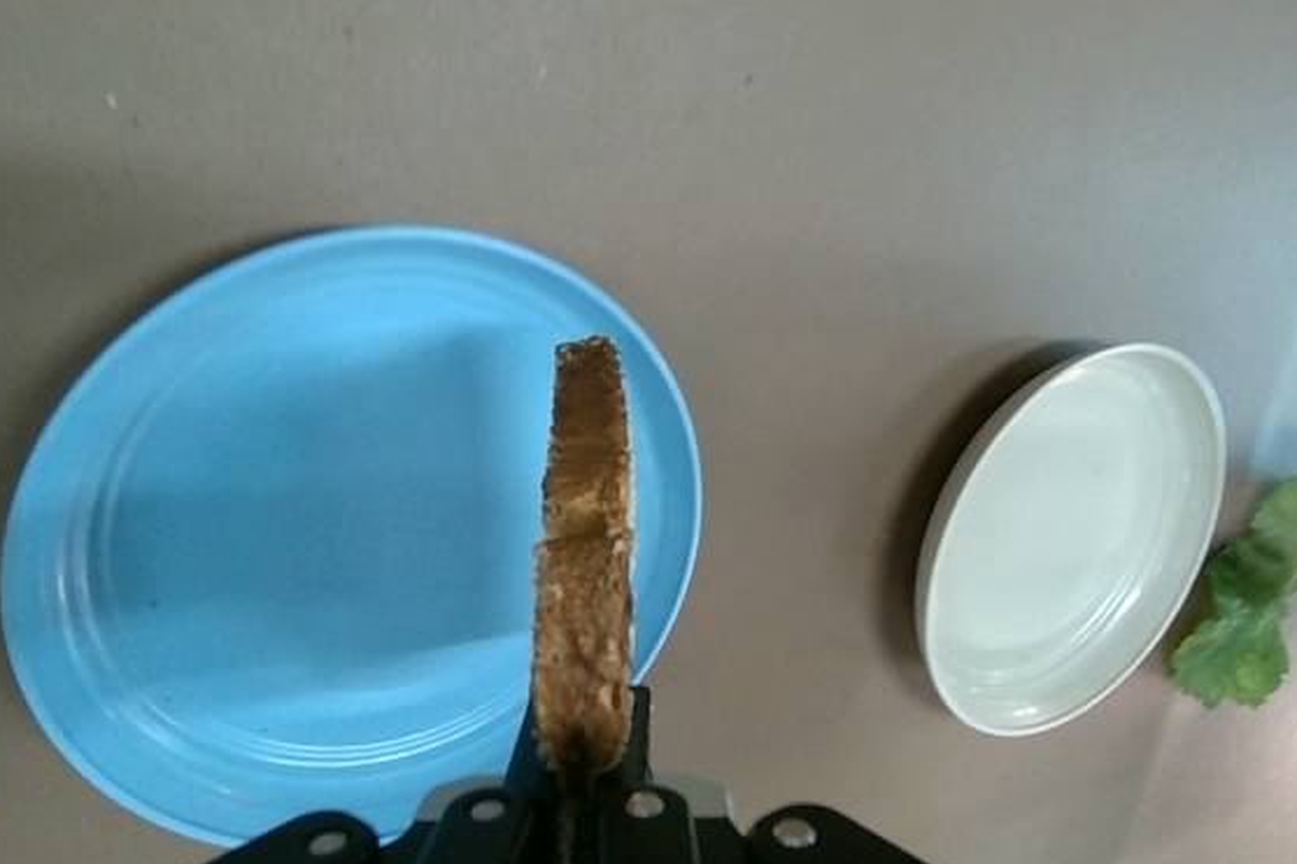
In 'the bread slice at pixel [585, 557] is ___ the camera than the green lettuce leaf at pixel [1232, 657]', which phrase, closer to or farther from, would make the sentence wrong?
farther from

If you cut the photo in half but wanted to keep the green lettuce leaf at pixel [1232, 657], which half would you throw away, right or left?
left

